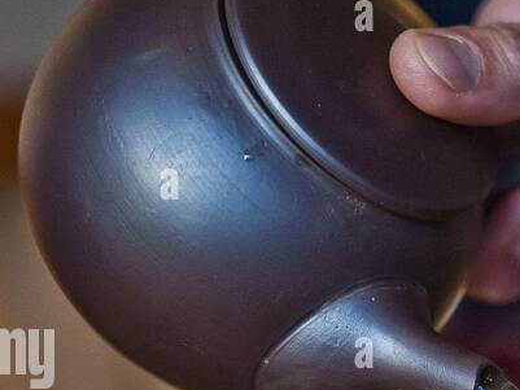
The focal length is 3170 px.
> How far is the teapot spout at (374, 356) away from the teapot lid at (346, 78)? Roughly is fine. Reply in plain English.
Around 2 in, point to point.
